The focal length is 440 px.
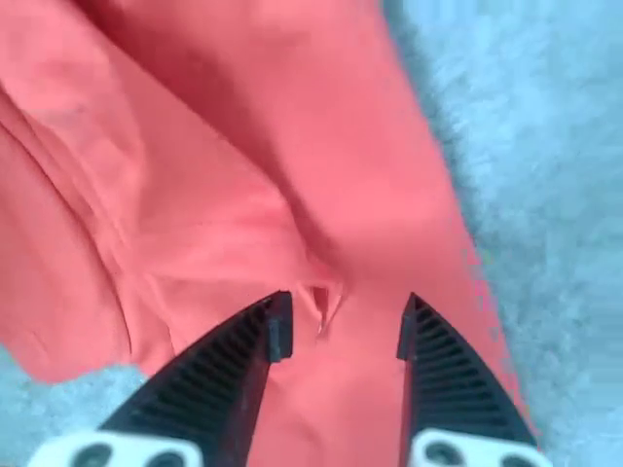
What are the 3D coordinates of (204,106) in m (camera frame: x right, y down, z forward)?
(-0.037, -0.040, 0.139)

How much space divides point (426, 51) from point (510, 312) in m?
0.10

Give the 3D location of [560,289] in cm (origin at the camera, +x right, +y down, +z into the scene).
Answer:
(9.0, 2.1, 16.7)

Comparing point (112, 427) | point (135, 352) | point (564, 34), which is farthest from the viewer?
point (135, 352)

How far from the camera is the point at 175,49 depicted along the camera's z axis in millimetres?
131

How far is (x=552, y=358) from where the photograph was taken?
0.18m

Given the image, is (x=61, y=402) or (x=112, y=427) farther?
(x=61, y=402)

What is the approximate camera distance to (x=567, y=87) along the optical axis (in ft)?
0.43

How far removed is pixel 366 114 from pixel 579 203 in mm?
81

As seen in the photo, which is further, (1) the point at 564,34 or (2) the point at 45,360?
(2) the point at 45,360

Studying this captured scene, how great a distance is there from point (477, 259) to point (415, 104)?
6.2 cm

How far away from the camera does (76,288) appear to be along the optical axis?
0.565 ft

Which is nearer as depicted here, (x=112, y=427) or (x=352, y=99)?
(x=112, y=427)

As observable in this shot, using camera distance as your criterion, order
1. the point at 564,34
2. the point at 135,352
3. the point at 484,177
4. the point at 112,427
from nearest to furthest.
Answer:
1. the point at 112,427
2. the point at 564,34
3. the point at 484,177
4. the point at 135,352

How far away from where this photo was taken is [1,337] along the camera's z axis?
0.18 metres

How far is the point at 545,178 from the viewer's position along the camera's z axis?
146 millimetres

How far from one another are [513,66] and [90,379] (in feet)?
0.68

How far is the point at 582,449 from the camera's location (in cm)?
20.8

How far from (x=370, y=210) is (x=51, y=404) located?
0.18 meters

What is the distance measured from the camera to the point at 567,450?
0.685 feet

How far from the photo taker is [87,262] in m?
0.17

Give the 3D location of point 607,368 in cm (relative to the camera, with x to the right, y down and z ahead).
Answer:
(12.0, 5.6, 18.5)

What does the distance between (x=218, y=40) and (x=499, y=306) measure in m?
0.14
